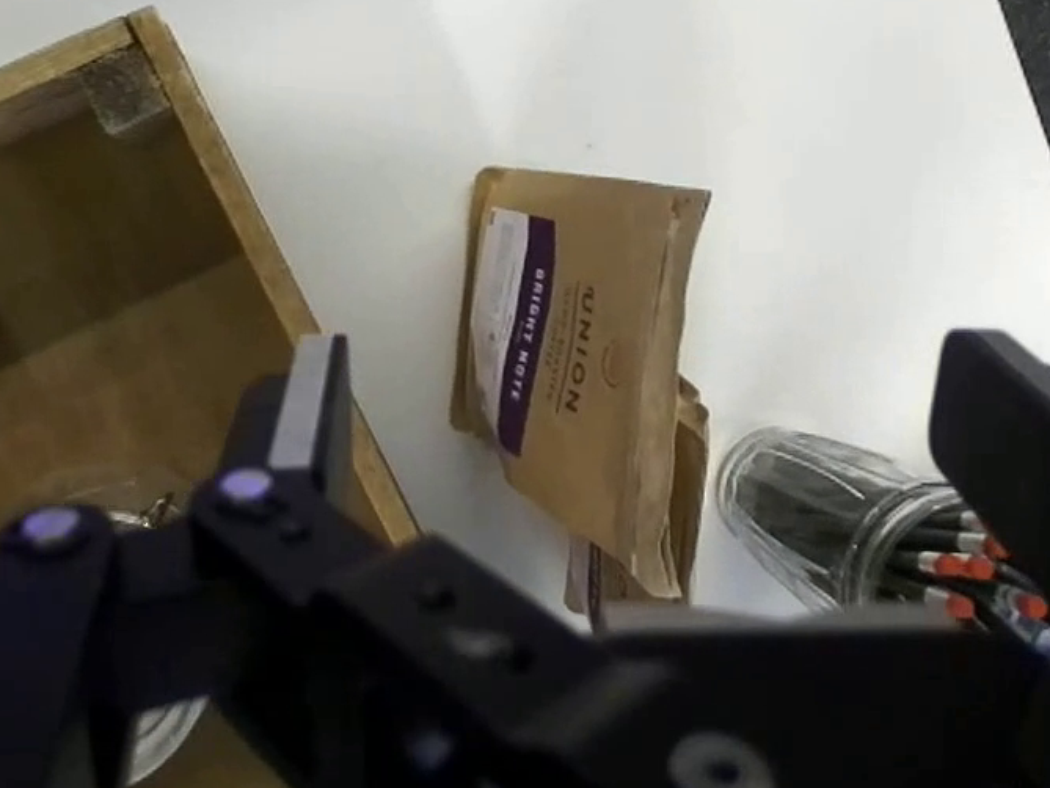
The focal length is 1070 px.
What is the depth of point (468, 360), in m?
0.50
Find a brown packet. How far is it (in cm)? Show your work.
Location: (576, 237)
Endpoints: (563, 525), (590, 176)
Apparent span = √((590 - 563)² + (525 - 176)²) = 350 px
Real span ≈ 12.7 cm
Depth = focal length × real span / apparent span = 1070 × 12.7 / 350 = 38.8 cm
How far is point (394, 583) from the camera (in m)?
0.09
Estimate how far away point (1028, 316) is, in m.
0.56
